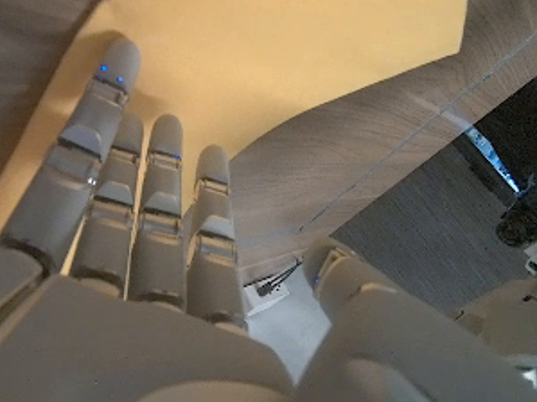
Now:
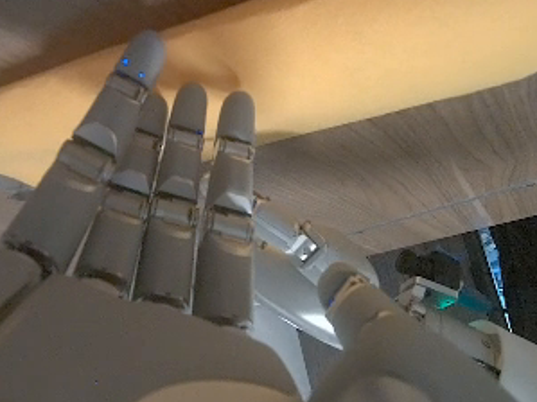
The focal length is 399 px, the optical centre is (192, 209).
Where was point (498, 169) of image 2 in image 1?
[450, 78]
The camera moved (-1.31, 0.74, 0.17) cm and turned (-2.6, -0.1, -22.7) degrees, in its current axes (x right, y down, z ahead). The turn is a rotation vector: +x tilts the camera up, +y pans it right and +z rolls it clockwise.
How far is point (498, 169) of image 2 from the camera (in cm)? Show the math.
Same point in image 1: (450, 78)
Lens distortion: small, but non-square pixels can throw off triangulation
Depth by eye ~ 40.4 cm
